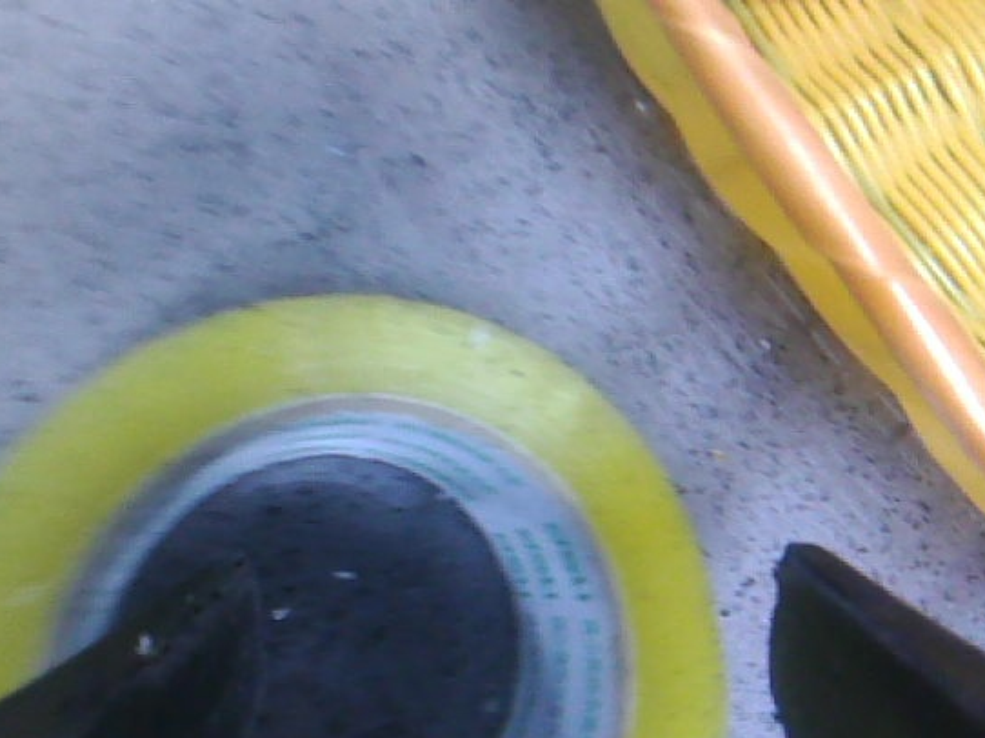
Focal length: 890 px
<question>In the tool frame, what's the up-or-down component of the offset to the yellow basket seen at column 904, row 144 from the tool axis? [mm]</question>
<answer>Up 55 mm.</answer>
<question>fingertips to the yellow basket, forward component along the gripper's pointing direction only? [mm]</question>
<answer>103 mm.</answer>
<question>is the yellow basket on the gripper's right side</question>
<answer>Yes.</answer>
